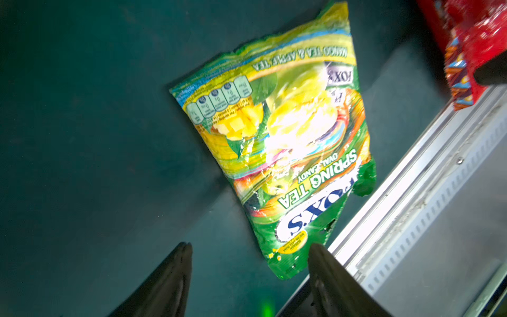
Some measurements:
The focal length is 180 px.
1. What's the sideways correction so the jaws line up with the green-and-yellow candy bag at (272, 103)? Reply in plain English.
Something like 0.5 inches to the right.
2. How far forward, along the gripper's axis, is the green-and-yellow candy bag from the tips of the jaws? Reply in plain English.
Still 2.1 inches.
3. What vertical correction in the tool frame aligns the tool tip with the green-and-yellow candy bag? Reply in plain English.
Around 2.5 inches up, I think.
